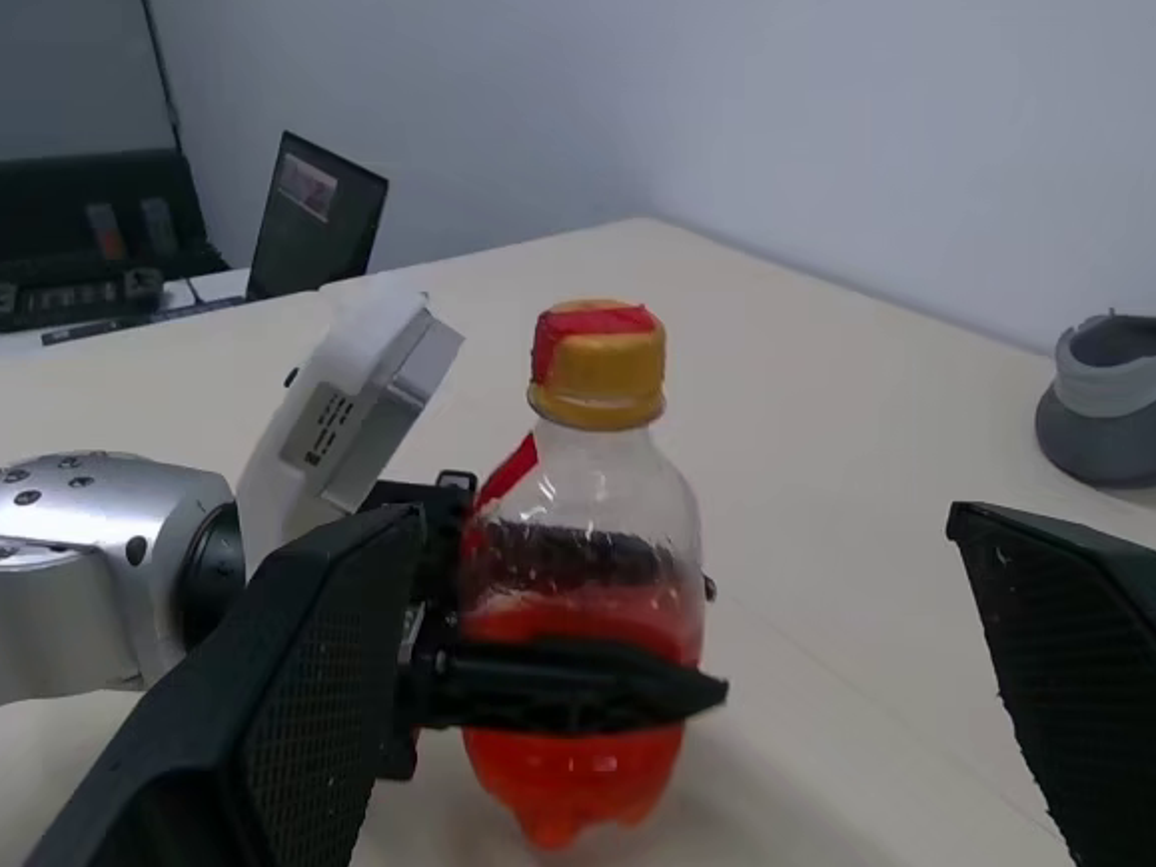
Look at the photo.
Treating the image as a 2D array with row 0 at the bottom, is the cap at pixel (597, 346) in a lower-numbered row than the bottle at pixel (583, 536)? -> no
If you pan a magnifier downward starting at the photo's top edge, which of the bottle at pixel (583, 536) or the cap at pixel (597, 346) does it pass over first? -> the cap
